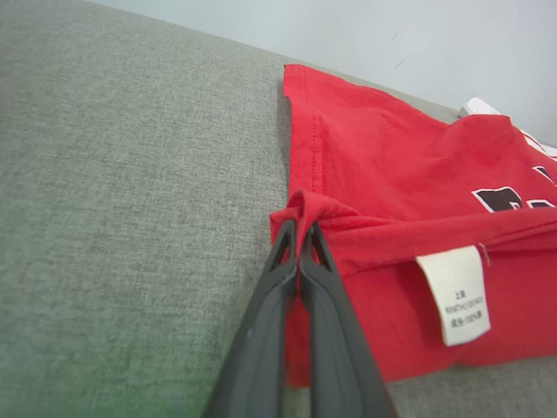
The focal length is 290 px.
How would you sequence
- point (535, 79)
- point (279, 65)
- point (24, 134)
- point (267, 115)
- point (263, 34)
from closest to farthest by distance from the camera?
point (24, 134) → point (267, 115) → point (279, 65) → point (263, 34) → point (535, 79)

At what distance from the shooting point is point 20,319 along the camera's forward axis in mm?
84

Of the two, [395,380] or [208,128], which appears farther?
[208,128]

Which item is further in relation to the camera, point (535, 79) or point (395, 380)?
point (535, 79)

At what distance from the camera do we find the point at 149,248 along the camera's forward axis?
10.6 centimetres

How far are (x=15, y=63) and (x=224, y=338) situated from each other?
18.7 centimetres

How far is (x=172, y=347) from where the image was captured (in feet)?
0.30

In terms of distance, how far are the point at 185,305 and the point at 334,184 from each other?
8.6cm

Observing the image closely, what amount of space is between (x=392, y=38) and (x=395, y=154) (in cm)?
38.2

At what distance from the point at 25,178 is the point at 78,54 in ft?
0.37

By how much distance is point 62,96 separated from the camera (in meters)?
0.14

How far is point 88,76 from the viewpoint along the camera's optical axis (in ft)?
0.53

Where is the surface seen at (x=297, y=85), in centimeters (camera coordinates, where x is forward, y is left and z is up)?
(19.5, -1.3, 8.6)

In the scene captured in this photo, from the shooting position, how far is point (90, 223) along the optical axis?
106mm

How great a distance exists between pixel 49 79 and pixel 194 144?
0.09 m

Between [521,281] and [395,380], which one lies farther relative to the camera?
[521,281]

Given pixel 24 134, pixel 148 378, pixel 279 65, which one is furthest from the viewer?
pixel 279 65

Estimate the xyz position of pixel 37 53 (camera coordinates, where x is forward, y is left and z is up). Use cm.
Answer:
(16.5, 14.4, 9.3)

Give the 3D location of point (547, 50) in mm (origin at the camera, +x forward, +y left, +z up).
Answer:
(468, -500, 295)

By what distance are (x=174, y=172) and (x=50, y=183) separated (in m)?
0.05

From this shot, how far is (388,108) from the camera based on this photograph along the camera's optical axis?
0.736 feet

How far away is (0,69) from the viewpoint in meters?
0.15

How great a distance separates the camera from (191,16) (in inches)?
16.41
